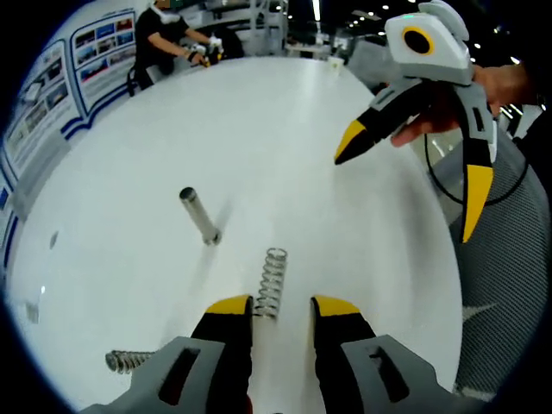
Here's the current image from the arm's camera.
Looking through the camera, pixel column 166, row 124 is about 0.295 m away.
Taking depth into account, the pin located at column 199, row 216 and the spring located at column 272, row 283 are 0.070 m apart.
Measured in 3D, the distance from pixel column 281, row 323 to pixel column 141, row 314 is 0.117 m.
